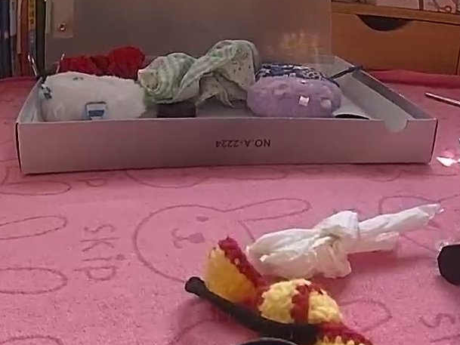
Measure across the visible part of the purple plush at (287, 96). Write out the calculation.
Real span: about 8.2 cm
Edges: (247, 96), (342, 96)
Span in the image = 342 - 247 = 95 px
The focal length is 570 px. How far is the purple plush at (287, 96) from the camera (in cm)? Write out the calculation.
Depth = focal length * real span / span in the image = 570 * 8.2 / 95 = 49.2 cm
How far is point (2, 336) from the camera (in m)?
0.212
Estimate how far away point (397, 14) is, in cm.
66.6
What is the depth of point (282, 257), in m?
0.242
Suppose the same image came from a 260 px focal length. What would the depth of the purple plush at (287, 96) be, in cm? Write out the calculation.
Depth = focal length * real span / span in the image = 260 * 8.2 / 95 = 22.4 cm
